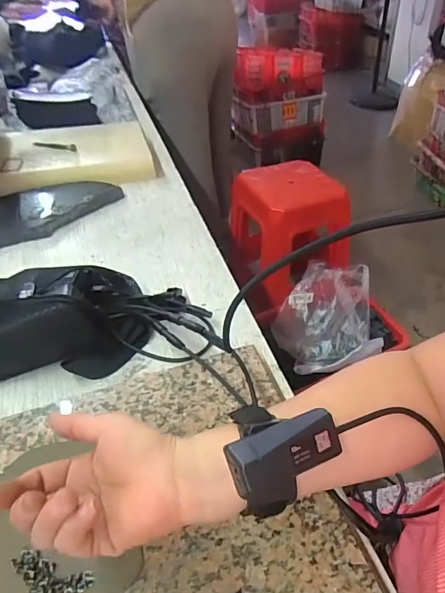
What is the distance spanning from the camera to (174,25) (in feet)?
4.704

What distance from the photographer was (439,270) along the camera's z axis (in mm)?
1909

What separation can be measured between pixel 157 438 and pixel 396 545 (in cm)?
26.5

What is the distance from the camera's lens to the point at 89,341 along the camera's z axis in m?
0.516

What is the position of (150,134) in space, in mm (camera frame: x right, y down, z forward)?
(-141, -349, 1070)

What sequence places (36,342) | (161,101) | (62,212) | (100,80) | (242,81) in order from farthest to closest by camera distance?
(242,81) > (161,101) > (100,80) > (62,212) > (36,342)

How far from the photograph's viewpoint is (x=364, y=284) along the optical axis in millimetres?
1275

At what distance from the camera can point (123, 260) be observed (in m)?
0.698

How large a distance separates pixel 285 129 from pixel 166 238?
2.206 meters

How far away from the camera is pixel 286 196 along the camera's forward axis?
4.568ft

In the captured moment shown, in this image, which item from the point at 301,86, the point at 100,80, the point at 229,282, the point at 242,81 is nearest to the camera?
the point at 229,282

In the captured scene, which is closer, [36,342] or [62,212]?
[36,342]

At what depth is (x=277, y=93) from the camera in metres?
2.596

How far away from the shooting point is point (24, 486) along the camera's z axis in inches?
11.19

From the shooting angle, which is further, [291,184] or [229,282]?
[291,184]

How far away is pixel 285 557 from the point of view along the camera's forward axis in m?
0.301

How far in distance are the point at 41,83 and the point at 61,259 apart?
0.893 meters

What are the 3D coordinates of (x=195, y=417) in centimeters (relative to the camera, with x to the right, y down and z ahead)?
(-2.3, 12.7, 42.0)

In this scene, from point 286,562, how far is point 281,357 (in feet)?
3.180

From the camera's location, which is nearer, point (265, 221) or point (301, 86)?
point (265, 221)

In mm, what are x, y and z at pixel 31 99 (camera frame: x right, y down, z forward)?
(-369, -387, 1044)

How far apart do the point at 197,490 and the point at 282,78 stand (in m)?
2.742

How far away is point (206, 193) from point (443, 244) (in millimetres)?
1130
